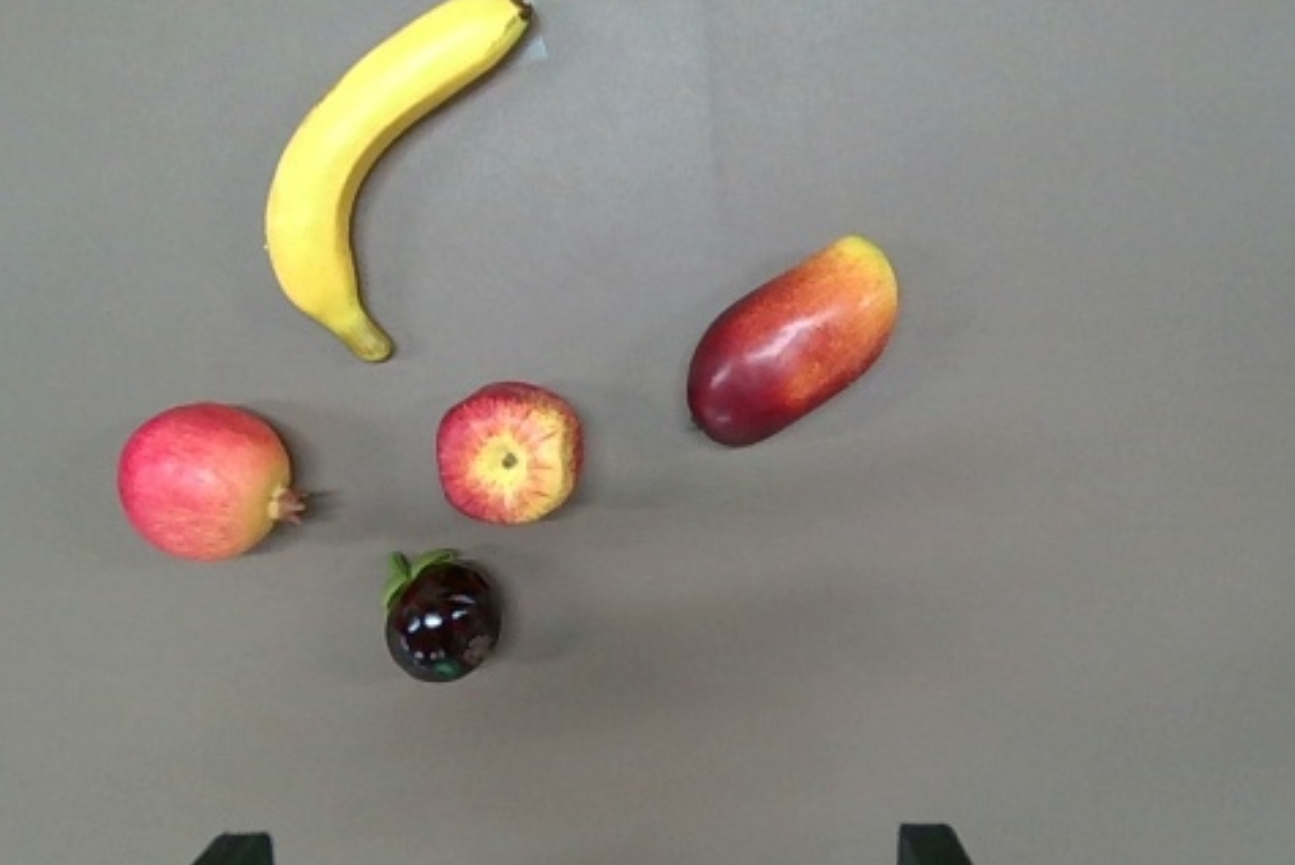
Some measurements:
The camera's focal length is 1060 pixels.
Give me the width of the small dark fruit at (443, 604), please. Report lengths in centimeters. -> ~5.7cm
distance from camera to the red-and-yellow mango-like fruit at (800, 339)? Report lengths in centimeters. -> ~49.4cm
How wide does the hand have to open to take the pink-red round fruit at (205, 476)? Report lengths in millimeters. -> ~78mm
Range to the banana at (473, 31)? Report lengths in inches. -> ~19.0in
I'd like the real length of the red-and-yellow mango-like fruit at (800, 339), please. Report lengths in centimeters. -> ~11.6cm
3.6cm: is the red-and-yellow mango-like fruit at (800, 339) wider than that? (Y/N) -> Y
